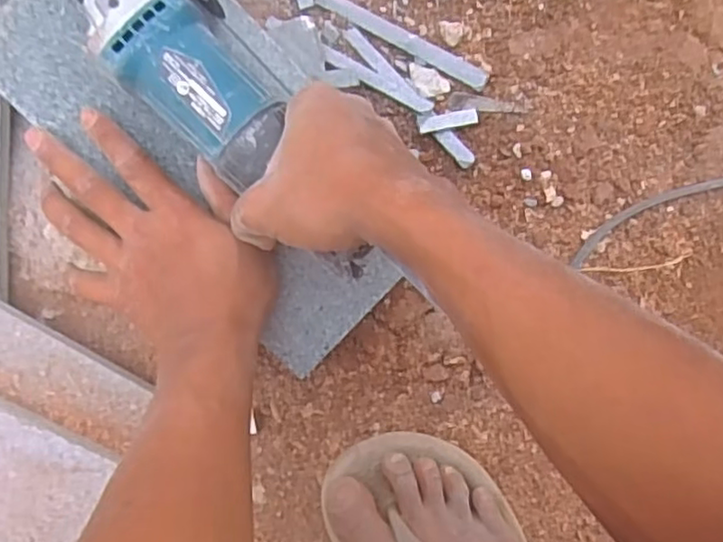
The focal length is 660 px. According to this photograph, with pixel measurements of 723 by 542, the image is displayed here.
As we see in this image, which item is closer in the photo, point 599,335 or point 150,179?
point 599,335

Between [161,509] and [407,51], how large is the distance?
37.1 cm

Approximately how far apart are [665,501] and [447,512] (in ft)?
0.83

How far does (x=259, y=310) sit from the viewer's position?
0.42 metres

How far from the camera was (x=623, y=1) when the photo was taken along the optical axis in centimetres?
50.7

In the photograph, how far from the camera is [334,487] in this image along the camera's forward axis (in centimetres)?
46.7

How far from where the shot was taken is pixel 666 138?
502 millimetres

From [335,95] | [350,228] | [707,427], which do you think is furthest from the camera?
[335,95]

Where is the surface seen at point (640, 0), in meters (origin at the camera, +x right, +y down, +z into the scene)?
(0.220, -0.214, 0.504)

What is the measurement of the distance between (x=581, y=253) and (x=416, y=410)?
0.17m

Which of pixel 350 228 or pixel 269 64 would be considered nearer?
pixel 350 228

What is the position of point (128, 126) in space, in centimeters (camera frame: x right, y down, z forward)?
(-15.1, -9.5, 44.3)

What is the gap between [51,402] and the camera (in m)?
0.52

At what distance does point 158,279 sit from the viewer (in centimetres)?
41.9

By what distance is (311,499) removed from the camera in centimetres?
50.3

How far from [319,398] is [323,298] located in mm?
87

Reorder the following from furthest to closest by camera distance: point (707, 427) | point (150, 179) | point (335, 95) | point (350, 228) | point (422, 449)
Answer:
point (422, 449) → point (150, 179) → point (335, 95) → point (350, 228) → point (707, 427)

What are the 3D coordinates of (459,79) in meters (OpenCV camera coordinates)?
(0.076, -0.149, 0.506)

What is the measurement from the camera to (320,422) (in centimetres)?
50.6

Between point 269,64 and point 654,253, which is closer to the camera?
point 269,64

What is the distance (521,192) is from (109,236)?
0.970 ft

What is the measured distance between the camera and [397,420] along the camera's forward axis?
1.641 feet

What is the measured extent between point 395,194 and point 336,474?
0.787 feet
